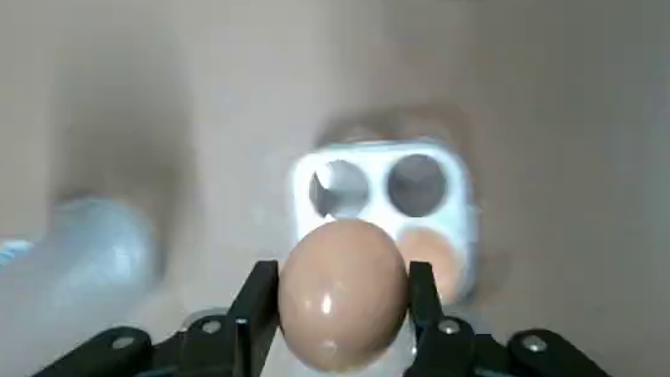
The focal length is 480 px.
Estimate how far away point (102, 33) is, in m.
0.310
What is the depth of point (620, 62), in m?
0.294
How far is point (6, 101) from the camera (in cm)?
32.2
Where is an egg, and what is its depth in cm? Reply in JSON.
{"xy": [341, 292], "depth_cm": 13.6}
